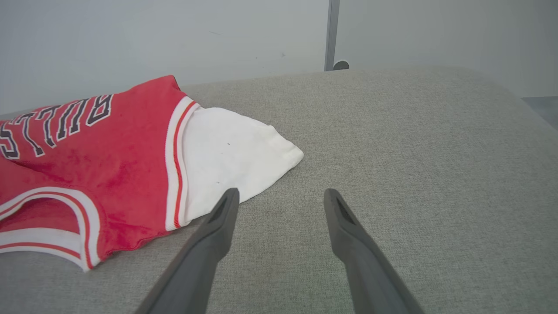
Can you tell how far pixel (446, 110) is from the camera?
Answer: Around 10.3 in.
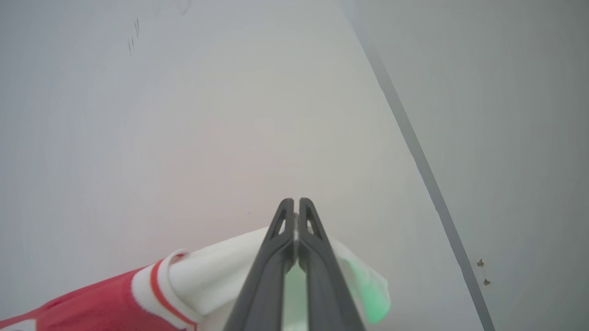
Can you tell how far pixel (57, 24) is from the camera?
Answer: Around 14.8 in.
